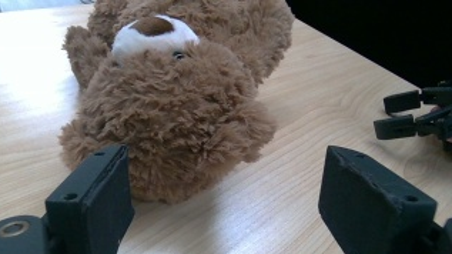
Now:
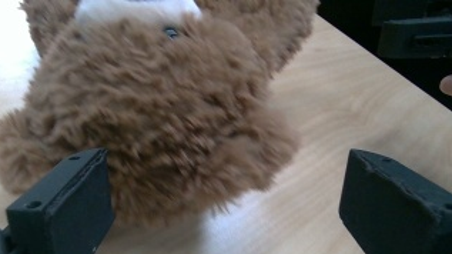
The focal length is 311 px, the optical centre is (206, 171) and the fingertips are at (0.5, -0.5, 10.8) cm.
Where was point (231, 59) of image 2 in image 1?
[222, 69]
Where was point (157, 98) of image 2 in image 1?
[172, 99]
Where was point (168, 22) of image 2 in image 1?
[176, 48]
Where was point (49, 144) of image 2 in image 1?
[101, 138]
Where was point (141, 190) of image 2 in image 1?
[166, 167]
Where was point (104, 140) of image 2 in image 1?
[139, 131]
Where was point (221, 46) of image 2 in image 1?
[214, 61]
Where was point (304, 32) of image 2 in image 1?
[284, 44]
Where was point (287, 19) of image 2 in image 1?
[269, 35]
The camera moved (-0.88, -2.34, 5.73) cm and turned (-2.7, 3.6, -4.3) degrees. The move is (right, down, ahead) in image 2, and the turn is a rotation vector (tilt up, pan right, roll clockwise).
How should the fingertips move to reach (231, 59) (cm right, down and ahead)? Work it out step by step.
In image 1: (222, 69)
Lens distortion: small
Without the rotation = (222, 69) rotated by (2.7, -3.6, 4.3) degrees = (211, 54)
Parallax in x = 211 − 231 = -20 px
Pixels from centre = 211 − 206 = 5 px
Depth = (focal length × move right − pixels from centre × move ahead) / parallax = (311 × (-0.88) − 5 × 5.73) / (-20) = (-273.68 − 28.65) / (-20) = -302.33 / (-20) = 15.1 cm
Right of the camera = (x − centre x) × depth / focal length = (231 − 206) × 15.1 / 311 = 1.2 cm
Down from the camera = (y − centre y) × depth / focal length = (59 − 171) × 15.1 / 311 = -5.4 cm
Offset = (right, down, depth) − fingertips = (1.2, -5.4, 15.1) − (0.5, -0.5, 10.8) = (0.7, -4.9, 4.3) cm
Would closing now pinch that exact spot? no
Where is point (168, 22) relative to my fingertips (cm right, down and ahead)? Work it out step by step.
In image 1: (176, 48)
Lens distortion: small
Without the rotation = (176, 48) rotated by (2.7, -3.6, 4.3) degrees = (165, 27)
Parallax in y = 27 − 22 = 5 px, too small to triangulate
Estimated depth ≈ 14.3 cm
Right of the camera = (x − centre x) × depth / focal length = (168 − 206) × 14.3 / 311 = -1.7 cm
Down from the camera = (y − centre y) × depth / focal length = (22 − 171) × 14.3 / 311 = -6.9 cm
Offset = (right, down, depth) − fingertips = (-1.7, -6.9, 14.3) − (0.5, -0.5, 10.8) = (-2.2, -6.4, 3.5) cm
Would closing now pinch that exact spot? no
